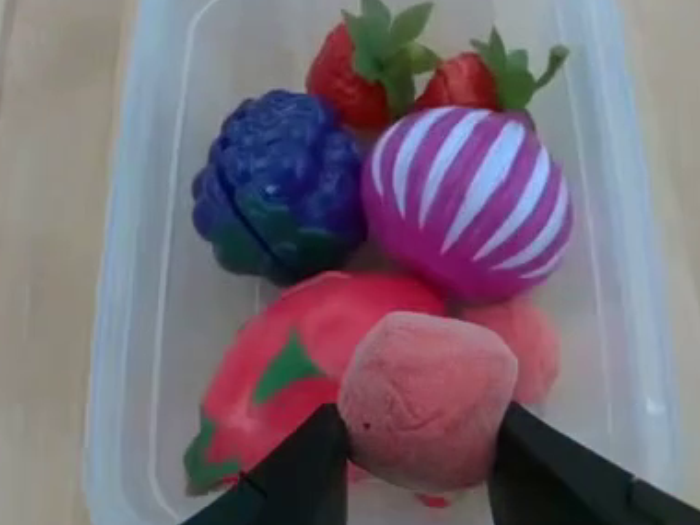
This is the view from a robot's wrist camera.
Is the striped magenta ball more than 0.8 inches in width? -> yes
Estimate how far from the lens the striped magenta ball is. -> 5.3 inches
